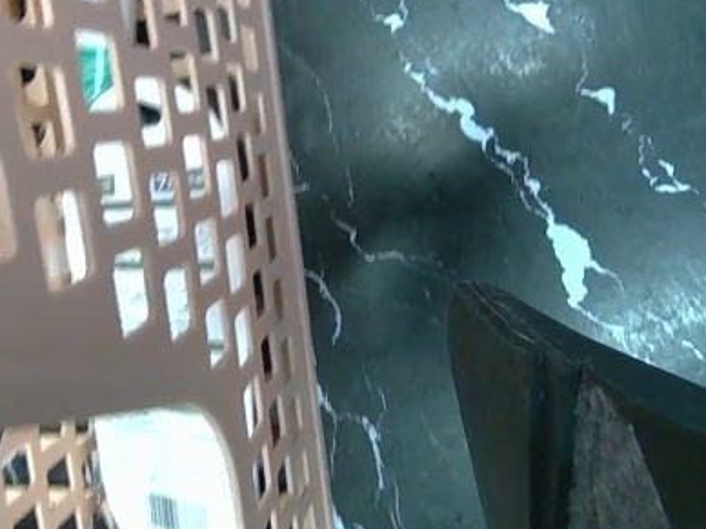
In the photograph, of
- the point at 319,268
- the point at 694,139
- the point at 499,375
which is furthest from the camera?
the point at 319,268

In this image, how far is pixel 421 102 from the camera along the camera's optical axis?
0.242 m

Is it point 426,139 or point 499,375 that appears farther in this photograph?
point 426,139

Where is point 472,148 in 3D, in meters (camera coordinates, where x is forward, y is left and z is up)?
(0.242, -0.039, 0.039)

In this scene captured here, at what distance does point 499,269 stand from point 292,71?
0.098 meters

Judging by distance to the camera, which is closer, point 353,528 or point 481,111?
point 481,111

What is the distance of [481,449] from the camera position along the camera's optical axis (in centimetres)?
13.3

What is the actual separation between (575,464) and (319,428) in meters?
0.179

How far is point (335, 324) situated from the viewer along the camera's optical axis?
0.860ft

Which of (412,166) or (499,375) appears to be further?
(412,166)

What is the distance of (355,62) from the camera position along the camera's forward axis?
0.242m

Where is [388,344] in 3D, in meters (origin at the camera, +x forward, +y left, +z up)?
(0.261, -0.012, -0.028)

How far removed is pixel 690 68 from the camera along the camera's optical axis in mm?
228

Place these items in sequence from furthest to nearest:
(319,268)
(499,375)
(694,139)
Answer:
(319,268) → (694,139) → (499,375)

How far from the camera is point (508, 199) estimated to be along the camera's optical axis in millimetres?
244

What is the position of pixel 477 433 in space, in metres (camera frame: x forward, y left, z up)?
(0.134, -0.022, -0.030)

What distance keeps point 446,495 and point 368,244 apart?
9.6 cm

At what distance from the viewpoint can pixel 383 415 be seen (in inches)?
10.50

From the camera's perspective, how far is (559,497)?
101 mm

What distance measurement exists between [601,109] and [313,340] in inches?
4.93

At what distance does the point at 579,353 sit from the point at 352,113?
0.159 meters

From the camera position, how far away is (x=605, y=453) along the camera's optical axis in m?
0.088

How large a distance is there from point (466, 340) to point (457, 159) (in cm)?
11.6
